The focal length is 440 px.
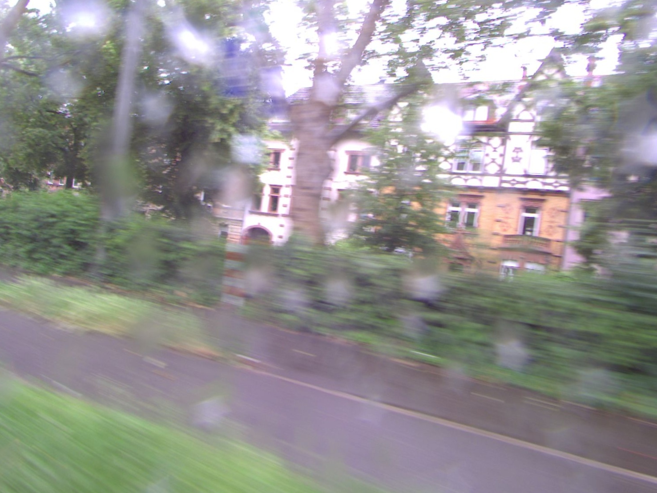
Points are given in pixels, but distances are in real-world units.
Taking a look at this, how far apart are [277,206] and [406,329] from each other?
30.9 meters

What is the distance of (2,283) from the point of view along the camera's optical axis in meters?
7.61

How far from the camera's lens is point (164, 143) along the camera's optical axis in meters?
21.9

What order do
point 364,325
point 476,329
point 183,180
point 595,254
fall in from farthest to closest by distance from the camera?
point 183,180
point 595,254
point 364,325
point 476,329

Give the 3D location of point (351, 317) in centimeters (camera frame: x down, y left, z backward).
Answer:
(101, -33, -652)

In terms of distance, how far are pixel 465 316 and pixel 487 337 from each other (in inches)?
16.1

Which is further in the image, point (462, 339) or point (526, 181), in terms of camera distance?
point (526, 181)

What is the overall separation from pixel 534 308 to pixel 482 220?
84.9ft

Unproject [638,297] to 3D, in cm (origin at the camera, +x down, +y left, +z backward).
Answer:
(56, -348, -514)

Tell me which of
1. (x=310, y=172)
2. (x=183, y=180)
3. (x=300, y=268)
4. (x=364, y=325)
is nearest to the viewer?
(x=364, y=325)

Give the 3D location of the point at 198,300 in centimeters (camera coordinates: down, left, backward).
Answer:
(95, 238, -789)

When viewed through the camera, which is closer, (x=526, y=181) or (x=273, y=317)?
(x=273, y=317)

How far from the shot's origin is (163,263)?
29.1ft

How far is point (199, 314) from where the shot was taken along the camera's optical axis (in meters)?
7.48

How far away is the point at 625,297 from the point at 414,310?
8.10 feet

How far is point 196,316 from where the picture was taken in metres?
7.26

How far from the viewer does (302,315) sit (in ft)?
21.8

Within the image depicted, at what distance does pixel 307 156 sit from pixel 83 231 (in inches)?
229

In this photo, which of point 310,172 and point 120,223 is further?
point 120,223

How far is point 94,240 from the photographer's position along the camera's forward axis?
9646 millimetres

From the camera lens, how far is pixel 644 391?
5.03 meters

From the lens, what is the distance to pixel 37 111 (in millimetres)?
24276

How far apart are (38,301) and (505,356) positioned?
21.1 feet
